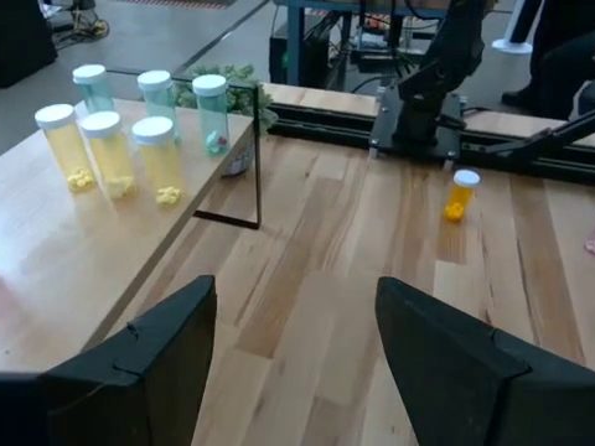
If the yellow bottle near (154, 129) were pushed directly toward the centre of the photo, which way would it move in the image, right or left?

right

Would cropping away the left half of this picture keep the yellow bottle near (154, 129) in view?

no

